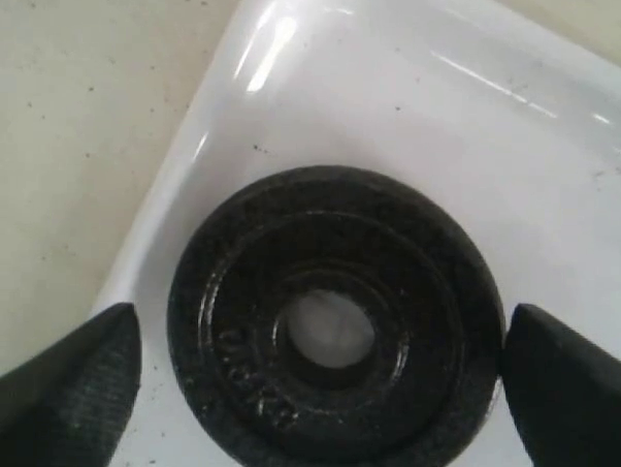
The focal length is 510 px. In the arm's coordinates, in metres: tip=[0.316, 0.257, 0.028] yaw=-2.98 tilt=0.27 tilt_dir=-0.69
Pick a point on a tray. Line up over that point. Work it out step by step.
Tray: at (413, 112)
Going straight down, the gripper lands at: (334, 319)
Offset right in the image ≈ 0.018 m
Offset up in the image ≈ 0.054 m
Image right, in the arm's axes = (cos(yaw), sin(yaw)) = (cos(-2.98), sin(-2.98)) = (-0.987, -0.161)
Image up, in the arm's axes = (-sin(yaw), cos(yaw)) = (0.161, -0.987)
Move = offset right × image right + offset up × image up = 0.018 × (-0.987, -0.161) + 0.054 × (0.161, -0.987) = (-0.009, -0.056) m
Target = tip + move = (0.316, 0.257) + (-0.009, -0.056) = (0.307, 0.201) m
Length of the move = √((-0.009)² + (-0.056)²) = 0.057 m
Lined up to begin with (within 0.02 m)? 0.057 ≥ 0.02, so no
